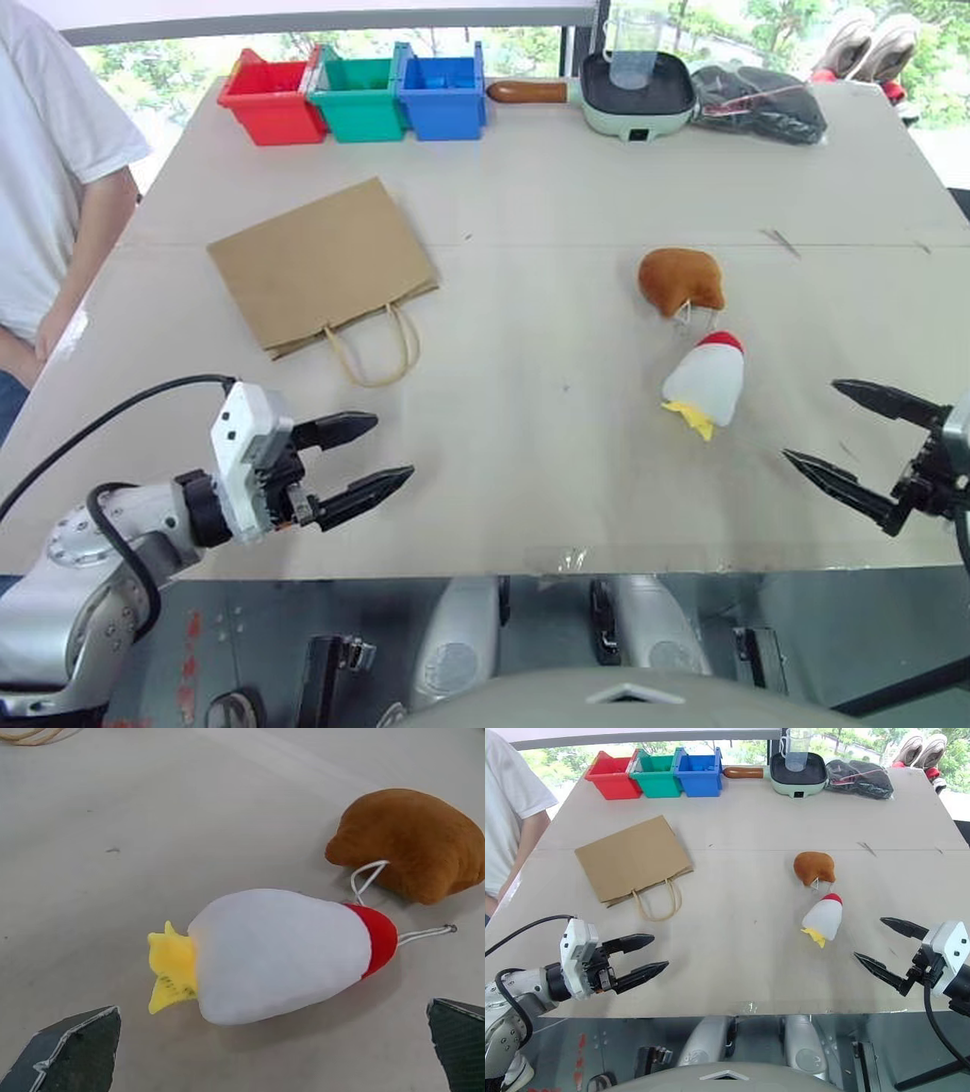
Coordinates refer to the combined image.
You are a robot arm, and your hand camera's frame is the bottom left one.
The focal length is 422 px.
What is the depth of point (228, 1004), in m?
0.161
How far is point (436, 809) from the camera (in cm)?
23.0
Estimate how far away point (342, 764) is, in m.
0.352
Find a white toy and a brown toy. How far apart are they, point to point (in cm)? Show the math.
White toy: at (276, 955), depth ≈ 16.3 cm
Brown toy: at (414, 843), depth ≈ 22.7 cm
Difference across the image ≈ 10.3 cm
Depth difference = 22.7 - 16.3 = 6.4 cm
Distance = √(difference across the image² + depth difference²) = √(10.3² + 6.4²) = 12.1 cm
